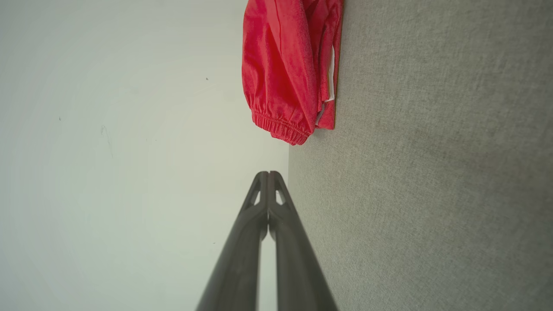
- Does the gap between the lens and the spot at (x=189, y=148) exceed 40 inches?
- No.
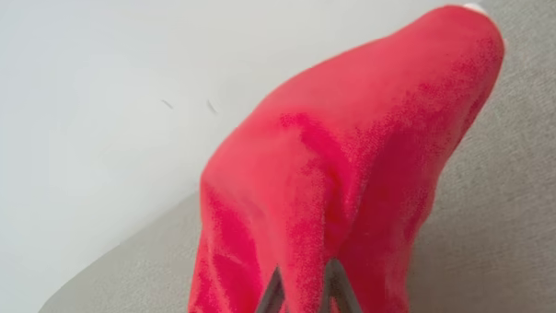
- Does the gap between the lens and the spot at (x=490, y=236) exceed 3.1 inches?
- Yes.
